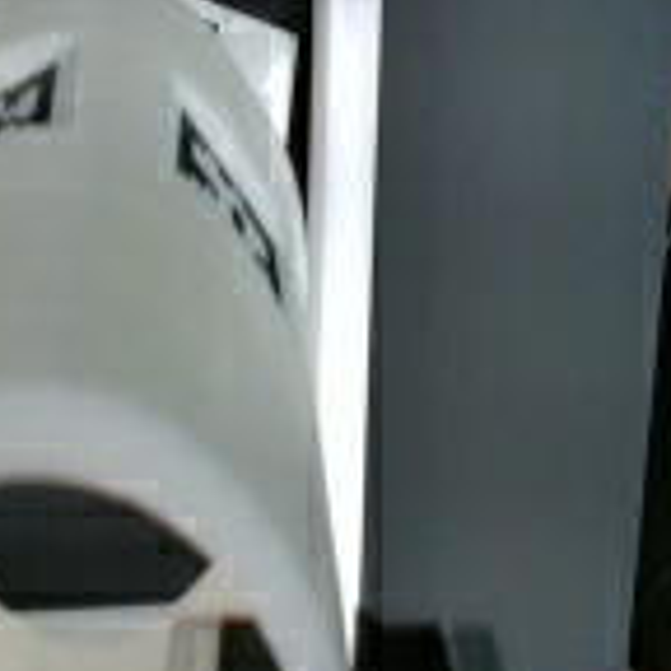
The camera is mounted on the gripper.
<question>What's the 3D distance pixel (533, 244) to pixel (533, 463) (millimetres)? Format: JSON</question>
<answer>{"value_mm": 59}</answer>
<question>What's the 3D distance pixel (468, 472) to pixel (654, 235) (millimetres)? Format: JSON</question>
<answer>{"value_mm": 108}</answer>
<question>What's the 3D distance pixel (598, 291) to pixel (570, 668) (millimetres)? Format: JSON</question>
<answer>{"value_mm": 105}</answer>
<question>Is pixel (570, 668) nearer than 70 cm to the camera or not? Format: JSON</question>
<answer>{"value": true}</answer>
